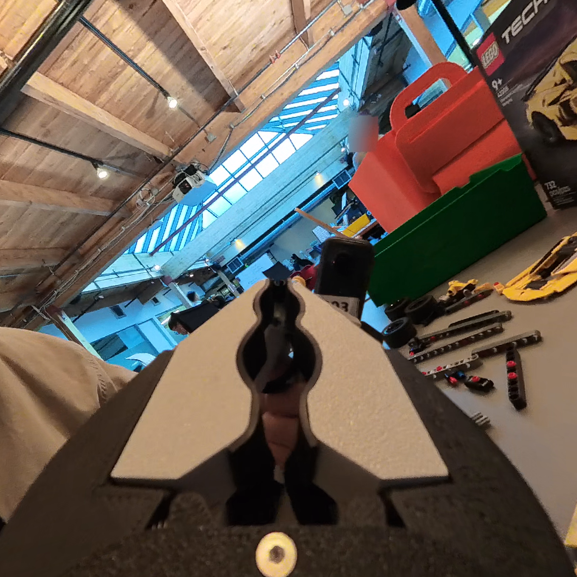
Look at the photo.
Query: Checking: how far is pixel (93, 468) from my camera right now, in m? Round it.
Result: I'd say 0.06 metres.
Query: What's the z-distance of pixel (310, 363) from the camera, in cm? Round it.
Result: Roughly 10 centimetres.
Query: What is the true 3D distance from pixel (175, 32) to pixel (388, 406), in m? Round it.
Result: Best guess: 4.52 metres.
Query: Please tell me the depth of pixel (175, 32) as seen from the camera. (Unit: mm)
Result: Roughly 3655 millimetres.
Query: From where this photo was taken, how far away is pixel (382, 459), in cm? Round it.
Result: Estimated at 6 centimetres.
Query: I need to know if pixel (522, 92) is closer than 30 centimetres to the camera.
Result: Nope
